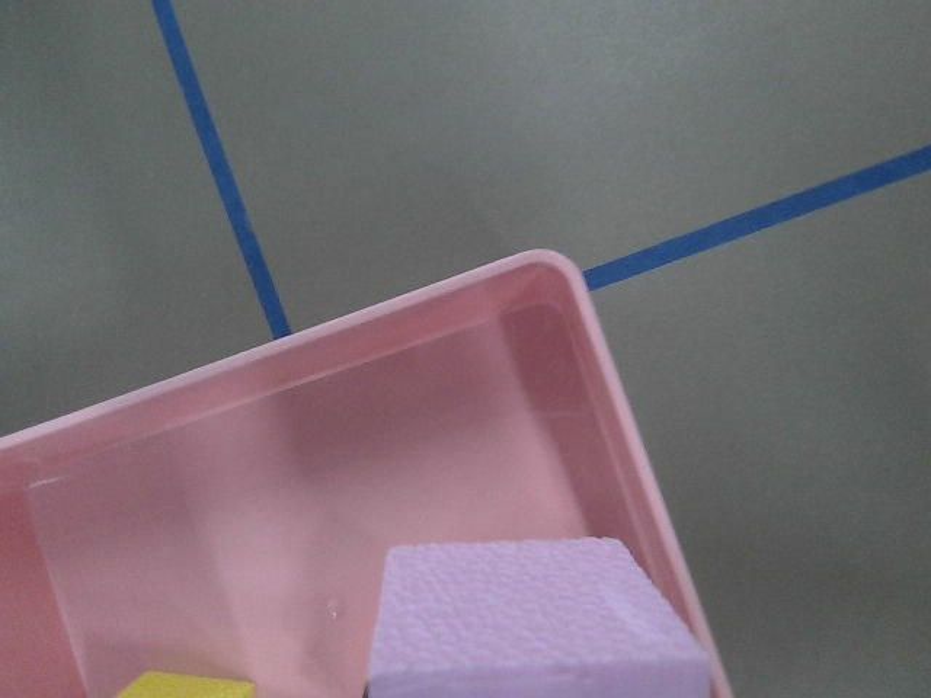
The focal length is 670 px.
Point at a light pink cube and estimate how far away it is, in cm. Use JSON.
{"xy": [528, 618], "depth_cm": 9.6}
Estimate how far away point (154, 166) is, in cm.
34.4
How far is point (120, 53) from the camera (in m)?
0.347
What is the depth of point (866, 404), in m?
0.293
